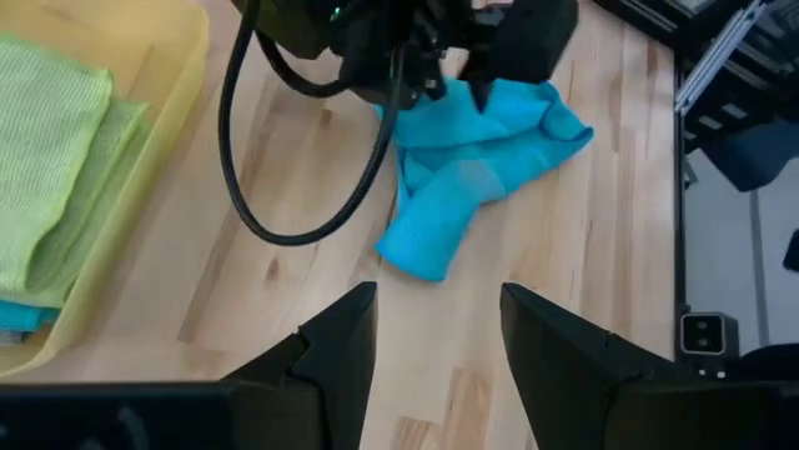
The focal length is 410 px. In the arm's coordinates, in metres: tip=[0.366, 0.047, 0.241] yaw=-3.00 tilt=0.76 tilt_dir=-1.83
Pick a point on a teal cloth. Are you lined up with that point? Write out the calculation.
Teal cloth: pixel (14, 311)
Going straight down, the gripper lands at: (313, 347)
Offset right in the picture ≈ -0.175 m
Offset up in the picture ≈ 0.014 m
Picture right, in the arm's axes = (cos(yaw), sin(yaw)) = (cos(-3.00), sin(-3.00)) = (-0.990, -0.141)
Picture up, in the arm's axes = (-sin(yaw), cos(yaw)) = (0.141, -0.990)
Move = offset right · picture right + offset up · picture up = -0.175 · (-0.990, -0.141) + 0.014 · (0.141, -0.990) = (0.175, 0.011) m
Target = tip + move = (0.366, 0.047) + (0.175, 0.011) = (0.541, 0.058) m
Length of the move = √(0.175² + 0.011²) = 0.175 m
Lined up (within 0.02 m)? 0.175 ≥ 0.02, so no
